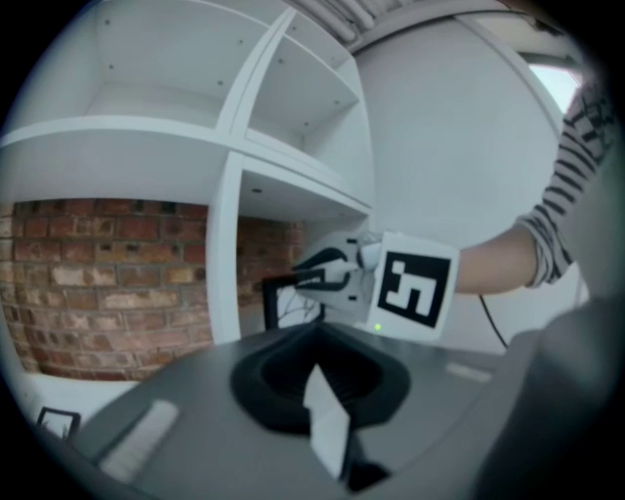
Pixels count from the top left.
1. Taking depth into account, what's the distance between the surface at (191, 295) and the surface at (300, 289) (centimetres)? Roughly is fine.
approx 33 cm
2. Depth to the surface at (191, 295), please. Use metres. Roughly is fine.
Around 0.31 m.
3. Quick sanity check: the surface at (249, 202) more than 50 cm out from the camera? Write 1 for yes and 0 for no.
0
